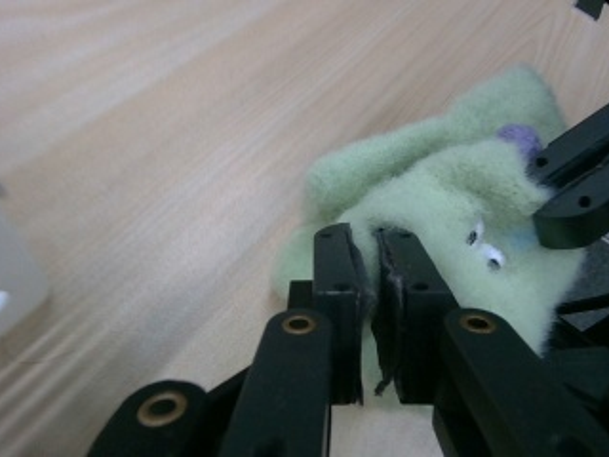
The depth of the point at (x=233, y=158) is 0.17 meters.
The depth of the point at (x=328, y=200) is 0.11 meters.
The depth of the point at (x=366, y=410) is 0.14 meters.
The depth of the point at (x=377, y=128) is 0.20 meters.
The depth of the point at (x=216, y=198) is 0.16 meters.
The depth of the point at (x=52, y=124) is 0.16 meters.
